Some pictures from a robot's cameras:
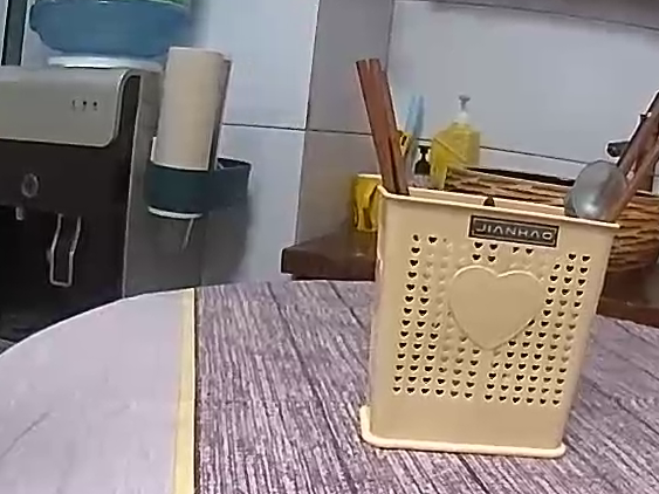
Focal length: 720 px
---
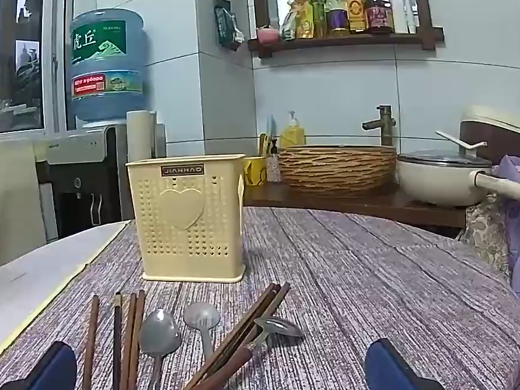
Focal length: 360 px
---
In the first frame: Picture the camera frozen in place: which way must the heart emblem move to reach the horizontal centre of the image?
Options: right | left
left
